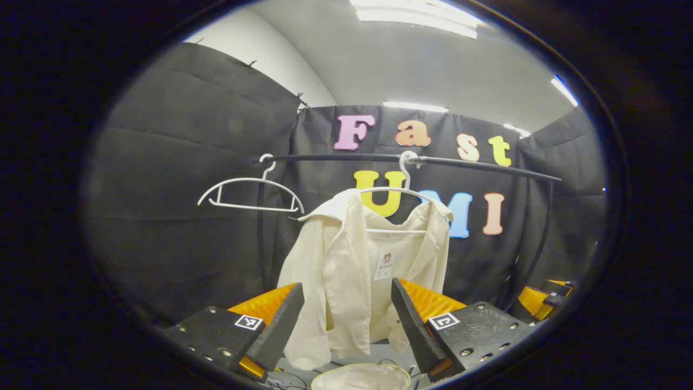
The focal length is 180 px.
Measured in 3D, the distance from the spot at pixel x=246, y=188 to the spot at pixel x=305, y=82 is 1533 millimetres.
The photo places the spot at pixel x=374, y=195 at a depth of 1061 millimetres.
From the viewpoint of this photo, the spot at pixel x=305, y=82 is 1494 millimetres away.
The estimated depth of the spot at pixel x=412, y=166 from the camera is 1010 millimetres.
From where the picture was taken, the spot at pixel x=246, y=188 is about 897 millimetres away.
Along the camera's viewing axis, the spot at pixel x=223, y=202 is 753 millimetres out.
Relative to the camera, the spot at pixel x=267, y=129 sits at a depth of 1005 millimetres.
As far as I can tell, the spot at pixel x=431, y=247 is 362 millimetres from the camera.
